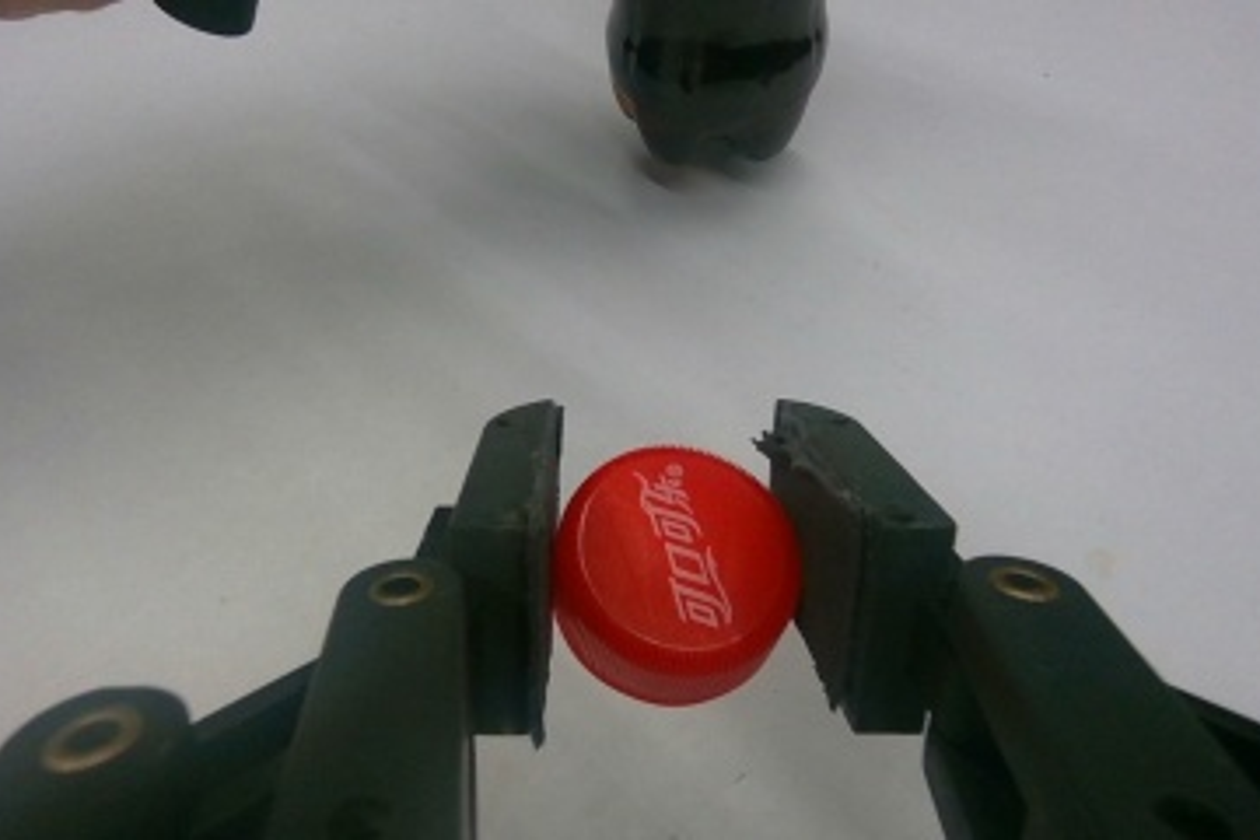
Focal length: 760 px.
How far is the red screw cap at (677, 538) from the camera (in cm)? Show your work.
Physical size ~ 2.9 cm
Opposite edges: (677, 446), (677, 705)
Apparent size = 705 - 446 = 259 px
Distance from the camera = focal length * physical size / apparent size = 760 * 2.9 / 259 = 8.5 cm
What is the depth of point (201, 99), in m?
0.29
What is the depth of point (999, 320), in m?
0.20
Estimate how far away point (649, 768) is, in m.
0.15
